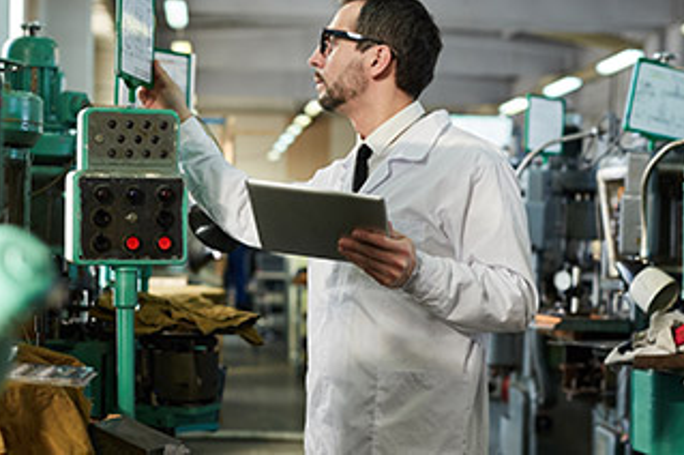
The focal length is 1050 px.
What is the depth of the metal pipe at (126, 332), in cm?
263.7
